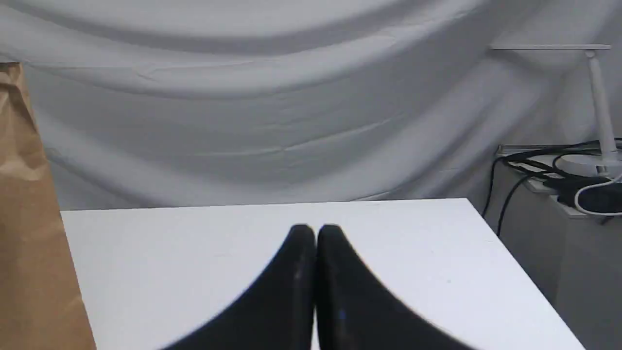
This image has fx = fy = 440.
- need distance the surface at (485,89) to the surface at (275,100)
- 61.0 cm
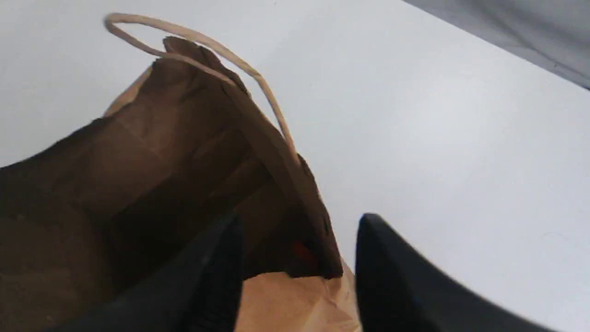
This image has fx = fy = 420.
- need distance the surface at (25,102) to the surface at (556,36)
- 73.4 cm
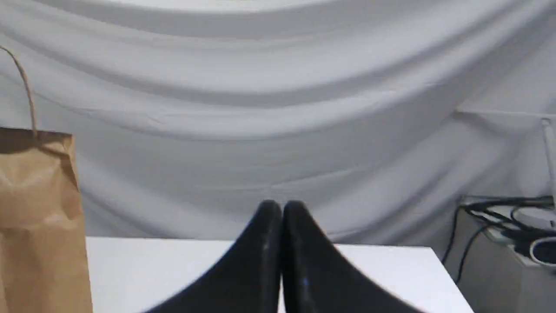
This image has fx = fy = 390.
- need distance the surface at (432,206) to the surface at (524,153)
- 35.1 cm
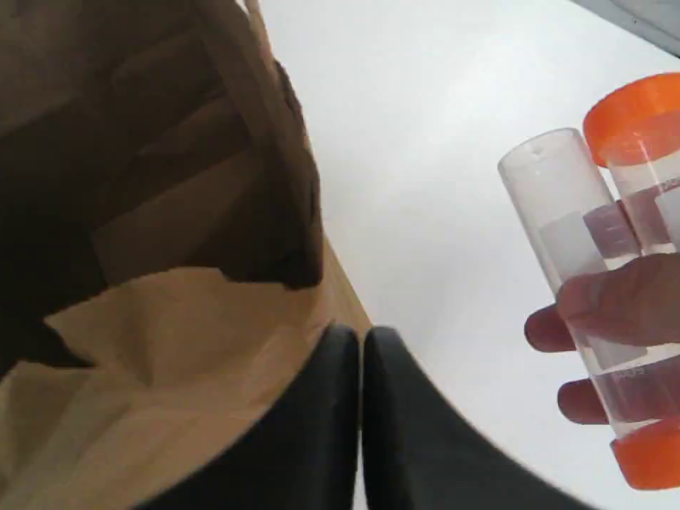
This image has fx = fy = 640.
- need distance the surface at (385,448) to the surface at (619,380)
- 10.7 cm
